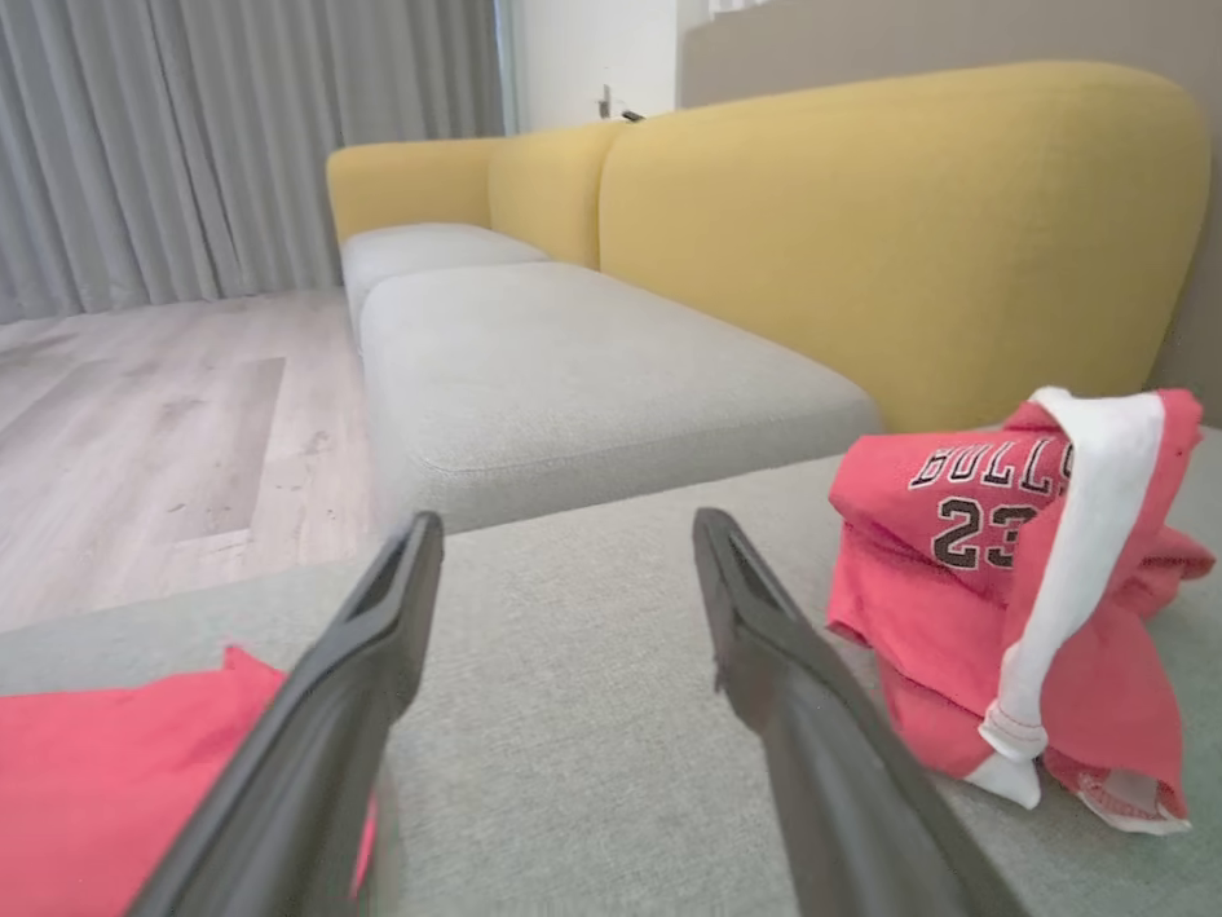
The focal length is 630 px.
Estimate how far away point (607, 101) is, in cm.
208.9
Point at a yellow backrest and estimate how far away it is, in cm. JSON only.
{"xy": [934, 226], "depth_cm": 68.9}
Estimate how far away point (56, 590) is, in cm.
100.6
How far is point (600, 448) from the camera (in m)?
0.62
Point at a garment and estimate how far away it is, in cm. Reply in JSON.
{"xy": [1037, 688], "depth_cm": 19.0}
